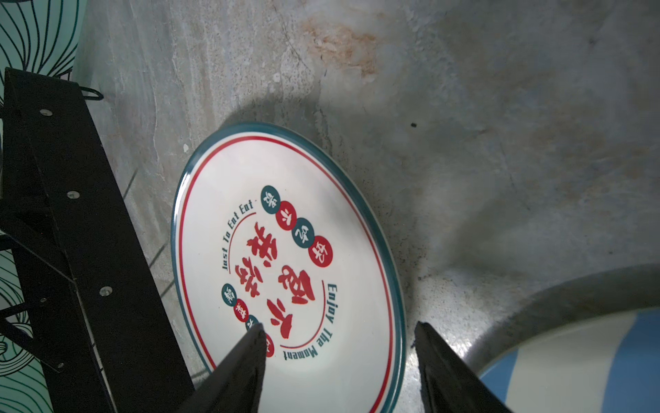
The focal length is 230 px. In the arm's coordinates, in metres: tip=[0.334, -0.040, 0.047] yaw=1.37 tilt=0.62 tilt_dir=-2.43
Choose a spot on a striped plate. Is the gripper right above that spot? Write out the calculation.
Striped plate: at (586, 361)
Going straight down, the gripper lands at: (365, 303)
Offset right in the image: about 0.085 m
Offset up in the image: about -0.002 m
Image right, in the arm's axes = (cos(yaw), sin(yaw)) = (cos(1.37), sin(1.37)) = (0.199, 0.980)
Image up, in the arm's axes = (-sin(yaw), cos(yaw)) = (-0.980, 0.199)
Move = offset right * image right + offset up * image up = 0.085 * (0.199, 0.980) + (-0.002) * (-0.980, 0.199) = (0.019, 0.083) m
Goal = tip + move = (0.334, -0.040) + (0.019, 0.083) = (0.353, 0.043) m
Distance to move = sqrt(0.019^2 + 0.083^2) = 0.085 m
Lined up (within 0.02 m)? 0.085 >= 0.02, so no
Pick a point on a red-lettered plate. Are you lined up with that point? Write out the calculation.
Red-lettered plate: at (286, 257)
Going straight down, the gripper lands at: (365, 303)
Offset right in the image: about -0.058 m
Offset up in the image: about 0.012 m
Image right, in the arm's axes = (cos(yaw), sin(yaw)) = (cos(1.37), sin(1.37)) = (0.199, 0.980)
Image up, in the arm's axes = (-sin(yaw), cos(yaw)) = (-0.980, 0.199)
Move = offset right * image right + offset up * image up = -0.058 * (0.199, 0.980) + 0.012 * (-0.980, 0.199) = (-0.023, -0.054) m
Goal = tip + move = (0.334, -0.040) + (-0.023, -0.054) = (0.311, -0.094) m
Distance to move = sqrt((-0.023)^2 + (-0.054)^2) = 0.059 m
Lined up (within 0.02 m)? 0.059 >= 0.02, so no
